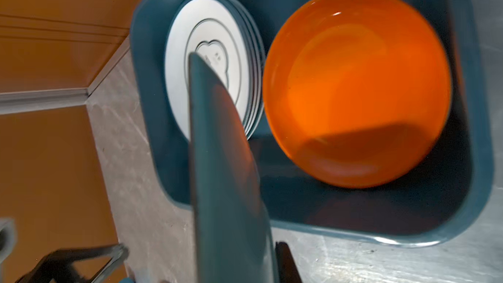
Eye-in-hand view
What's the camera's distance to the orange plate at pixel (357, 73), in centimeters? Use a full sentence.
The camera sees the orange plate at pixel (357, 73) at a depth of 20 cm.
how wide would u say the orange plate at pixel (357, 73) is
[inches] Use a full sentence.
The span of the orange plate at pixel (357, 73) from edge to edge is 6 in.
